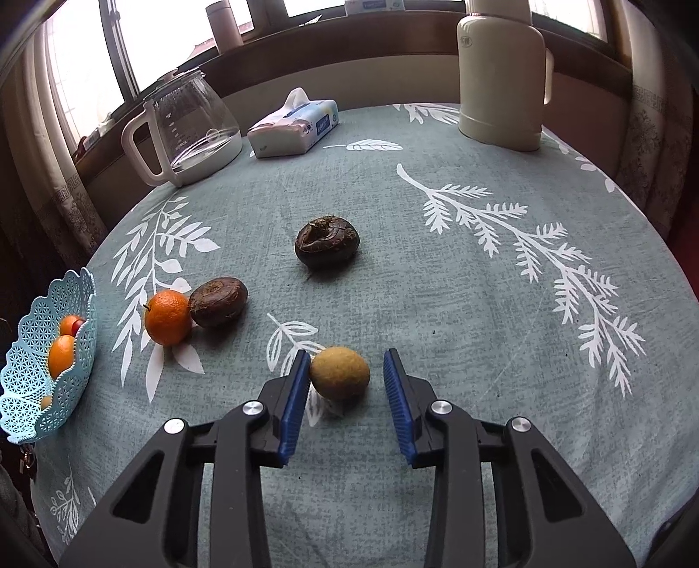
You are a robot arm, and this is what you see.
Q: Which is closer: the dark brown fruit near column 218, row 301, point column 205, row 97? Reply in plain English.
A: Between the dark brown fruit near column 218, row 301 and point column 205, row 97, the one that comes first in depth is the dark brown fruit near column 218, row 301.
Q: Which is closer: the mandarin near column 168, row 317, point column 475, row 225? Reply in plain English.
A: Between the mandarin near column 168, row 317 and point column 475, row 225, the one that comes first in depth is the mandarin near column 168, row 317.
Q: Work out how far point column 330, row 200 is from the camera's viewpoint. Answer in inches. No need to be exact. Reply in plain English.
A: In camera coordinates, point column 330, row 200 has a depth of 9 inches.
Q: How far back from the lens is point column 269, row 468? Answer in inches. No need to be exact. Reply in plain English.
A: Point column 269, row 468 lies at roughly 4 inches from the camera.
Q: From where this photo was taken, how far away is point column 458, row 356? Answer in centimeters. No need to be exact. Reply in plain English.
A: The z-distance from the camera to point column 458, row 356 is 13 centimeters.
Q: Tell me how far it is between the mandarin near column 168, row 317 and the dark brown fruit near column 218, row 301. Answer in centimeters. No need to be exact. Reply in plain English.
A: The dark brown fruit near column 218, row 301 lies at a distance from the mandarin near column 168, row 317 of about 4 centimeters.
